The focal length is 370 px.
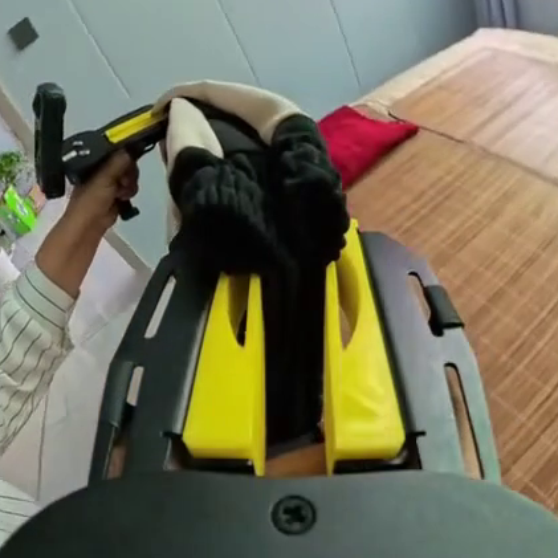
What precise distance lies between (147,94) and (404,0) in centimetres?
186.1

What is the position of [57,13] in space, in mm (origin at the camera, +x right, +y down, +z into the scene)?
(-1034, -1154, 1223)

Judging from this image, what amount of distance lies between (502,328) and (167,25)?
188.4 cm

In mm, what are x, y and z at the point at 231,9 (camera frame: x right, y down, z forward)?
(-271, -1391, 1598)

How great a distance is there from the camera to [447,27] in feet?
7.375

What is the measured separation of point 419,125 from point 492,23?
1.979 metres

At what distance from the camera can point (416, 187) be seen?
1.042 meters

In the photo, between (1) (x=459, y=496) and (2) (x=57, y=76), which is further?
(2) (x=57, y=76)

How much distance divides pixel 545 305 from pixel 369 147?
29.97 inches

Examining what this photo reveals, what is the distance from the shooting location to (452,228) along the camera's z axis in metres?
0.900

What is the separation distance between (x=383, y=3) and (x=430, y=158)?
1.662 metres

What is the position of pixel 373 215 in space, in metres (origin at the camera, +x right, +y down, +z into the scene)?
(0.274, -0.184, 1.041)

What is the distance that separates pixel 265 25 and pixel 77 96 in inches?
42.31

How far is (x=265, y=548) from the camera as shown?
0.046 metres

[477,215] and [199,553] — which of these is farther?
[477,215]

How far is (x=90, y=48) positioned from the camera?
139.8 cm

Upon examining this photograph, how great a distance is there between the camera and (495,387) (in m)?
0.634

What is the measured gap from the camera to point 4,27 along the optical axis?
1.129 metres

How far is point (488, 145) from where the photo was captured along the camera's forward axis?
1.023 metres

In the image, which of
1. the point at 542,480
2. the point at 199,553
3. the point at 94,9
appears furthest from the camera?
the point at 94,9

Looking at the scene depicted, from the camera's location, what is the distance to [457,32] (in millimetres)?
2312

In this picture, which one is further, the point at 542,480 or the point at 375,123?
the point at 375,123

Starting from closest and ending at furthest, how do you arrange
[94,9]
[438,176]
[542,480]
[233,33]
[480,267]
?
[542,480] < [480,267] < [438,176] < [94,9] < [233,33]
